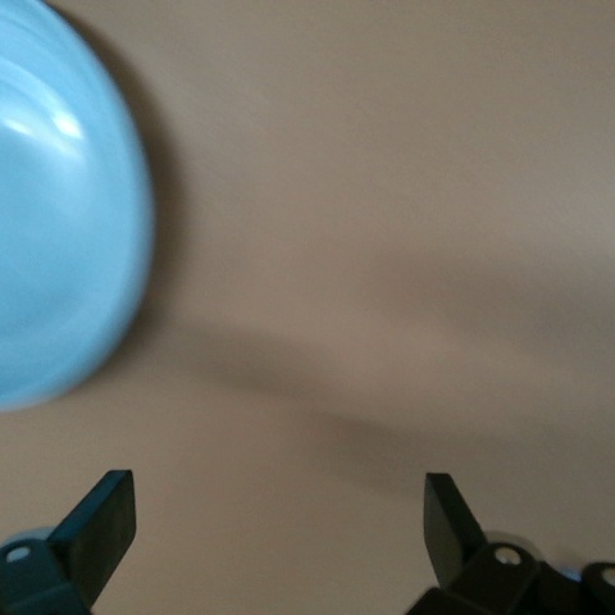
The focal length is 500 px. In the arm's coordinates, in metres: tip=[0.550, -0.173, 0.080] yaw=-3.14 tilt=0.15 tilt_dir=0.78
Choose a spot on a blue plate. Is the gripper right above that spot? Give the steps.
Blue plate: at (26, 204)
Where the gripper would land: (307, 406)
Offset right in the image: about -0.129 m
Offset up in the image: about 0.100 m
Image right, in the arm's axes = (cos(yaw), sin(yaw)) = (cos(-3.14), sin(-3.14)) = (-1.000, -0.002)
Image up, in the arm's axes = (-sin(yaw), cos(yaw)) = (0.002, -1.000)
Move = offset right * image right + offset up * image up = -0.129 * (-1.000, -0.002) + 0.100 * (0.002, -1.000) = (0.129, -0.100) m
New position = tip + move = (0.550, -0.173) + (0.129, -0.100) = (0.679, -0.273) m
Length of the move = sqrt(0.129^2 + (-0.100)^2) = 0.163 m
Lined up (within 0.02 m)? 0.163 >= 0.02, so no
